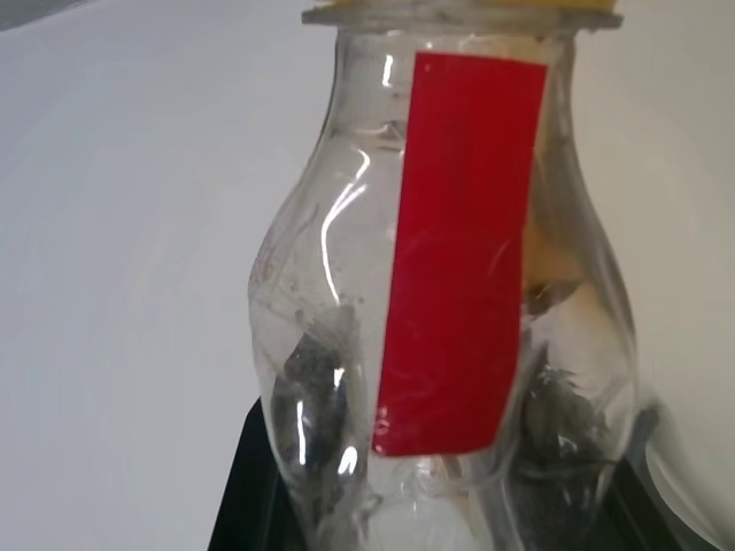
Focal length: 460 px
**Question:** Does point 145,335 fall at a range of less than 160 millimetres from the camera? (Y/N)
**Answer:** N

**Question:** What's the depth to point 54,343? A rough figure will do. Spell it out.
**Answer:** three hundred sixty-five millimetres

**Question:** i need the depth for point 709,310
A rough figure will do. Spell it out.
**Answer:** three hundred twelve millimetres

